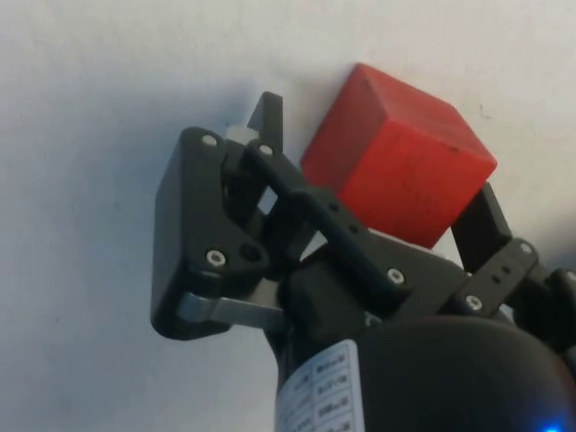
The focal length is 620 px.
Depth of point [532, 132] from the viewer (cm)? 27.9
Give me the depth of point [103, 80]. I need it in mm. 241
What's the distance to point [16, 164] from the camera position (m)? 0.258
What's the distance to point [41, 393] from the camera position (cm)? 33.9
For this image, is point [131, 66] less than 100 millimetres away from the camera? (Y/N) N.
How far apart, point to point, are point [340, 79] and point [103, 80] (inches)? 3.6
